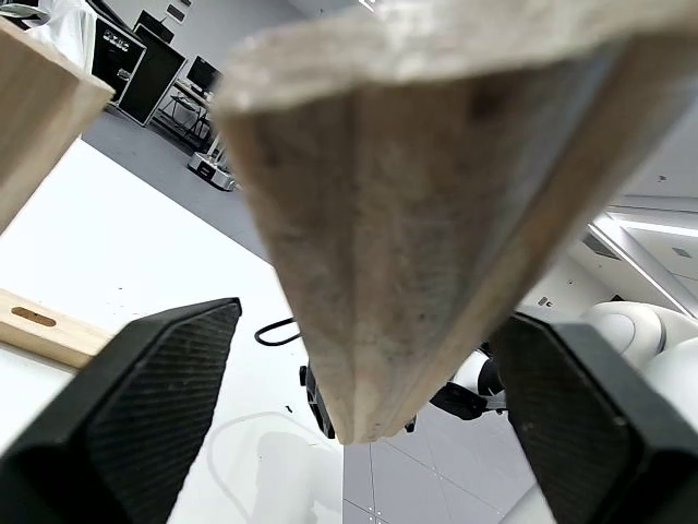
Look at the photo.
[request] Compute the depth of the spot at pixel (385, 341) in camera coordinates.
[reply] Somewhere near 7.8 centimetres.
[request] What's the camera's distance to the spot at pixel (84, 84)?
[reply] Depth: 8.8 centimetres.
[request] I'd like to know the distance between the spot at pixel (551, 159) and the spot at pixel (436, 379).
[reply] It comes to 7.4 centimetres.
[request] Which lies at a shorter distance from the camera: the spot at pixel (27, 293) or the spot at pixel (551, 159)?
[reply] The spot at pixel (551, 159) is closer to the camera.
